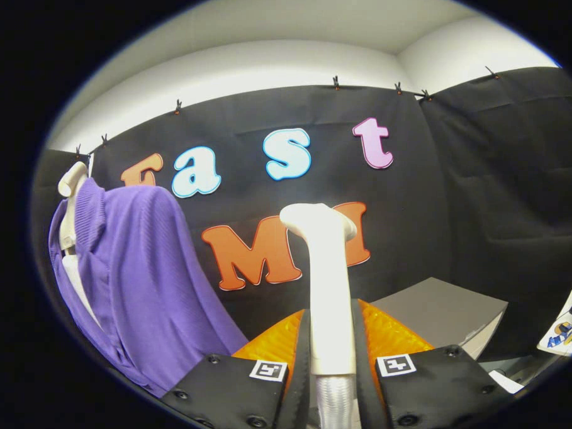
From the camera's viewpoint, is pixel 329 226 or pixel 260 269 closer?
pixel 329 226

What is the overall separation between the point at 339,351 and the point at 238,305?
0.888 m

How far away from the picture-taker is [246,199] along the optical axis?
844mm

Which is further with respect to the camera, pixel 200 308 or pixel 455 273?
pixel 455 273

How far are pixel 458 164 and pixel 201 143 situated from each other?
1320 mm

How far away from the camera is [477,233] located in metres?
0.735

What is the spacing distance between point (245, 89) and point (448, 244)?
1.739 metres

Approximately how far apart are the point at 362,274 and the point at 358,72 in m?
1.979

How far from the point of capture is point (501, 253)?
590mm

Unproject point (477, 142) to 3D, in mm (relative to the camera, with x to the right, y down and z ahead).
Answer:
(952, -468, 652)

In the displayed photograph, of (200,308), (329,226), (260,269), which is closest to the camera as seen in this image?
(329,226)

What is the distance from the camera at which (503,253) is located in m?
0.578

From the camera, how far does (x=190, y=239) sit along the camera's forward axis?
22.3cm

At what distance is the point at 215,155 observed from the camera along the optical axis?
2.765 feet

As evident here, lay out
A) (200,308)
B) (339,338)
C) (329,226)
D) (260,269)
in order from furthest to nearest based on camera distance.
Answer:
(260,269) → (200,308) → (329,226) → (339,338)

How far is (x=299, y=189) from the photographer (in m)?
0.855

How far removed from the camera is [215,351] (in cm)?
17.6

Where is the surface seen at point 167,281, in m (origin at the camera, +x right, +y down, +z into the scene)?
(-0.128, 0.075, 0.179)

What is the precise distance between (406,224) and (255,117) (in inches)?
36.79

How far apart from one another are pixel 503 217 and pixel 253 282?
1267 millimetres

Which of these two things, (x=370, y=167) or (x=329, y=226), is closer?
(x=329, y=226)

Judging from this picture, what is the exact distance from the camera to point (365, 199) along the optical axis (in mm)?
869

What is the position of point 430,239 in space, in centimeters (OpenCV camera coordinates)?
(74.7, 15.0, 88.1)
